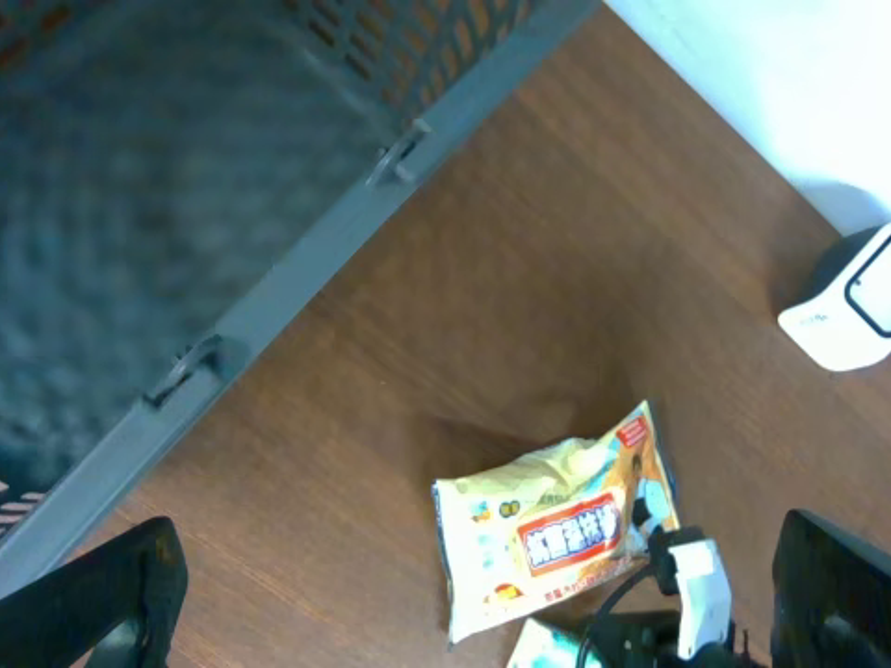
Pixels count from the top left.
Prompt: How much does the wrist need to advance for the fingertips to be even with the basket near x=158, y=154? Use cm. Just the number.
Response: 36.9

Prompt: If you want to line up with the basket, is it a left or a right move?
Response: left

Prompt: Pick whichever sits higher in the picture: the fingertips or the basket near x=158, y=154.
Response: the basket near x=158, y=154

